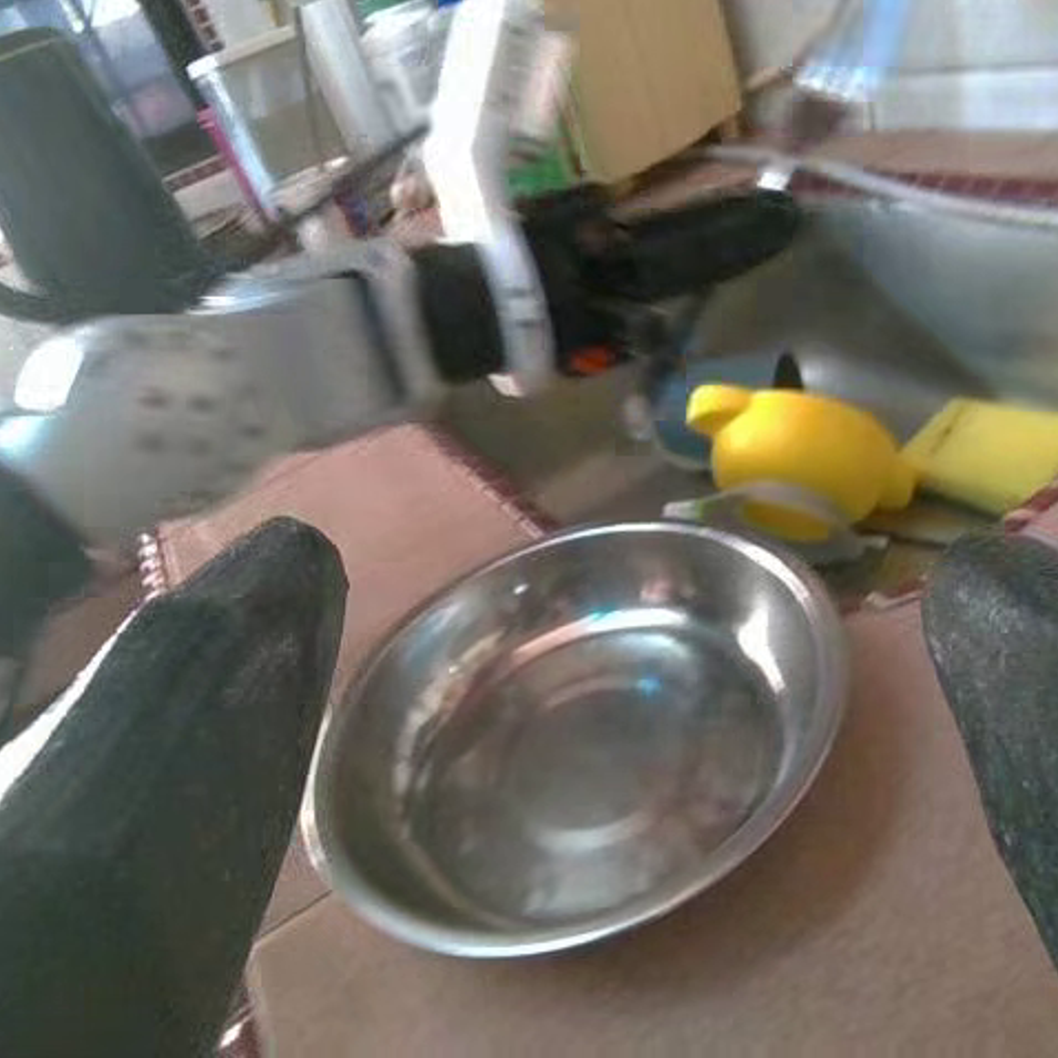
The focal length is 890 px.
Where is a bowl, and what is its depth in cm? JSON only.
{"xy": [583, 747], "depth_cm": 25.3}
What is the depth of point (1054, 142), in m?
0.501
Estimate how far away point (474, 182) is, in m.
0.275
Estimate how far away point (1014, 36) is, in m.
0.510
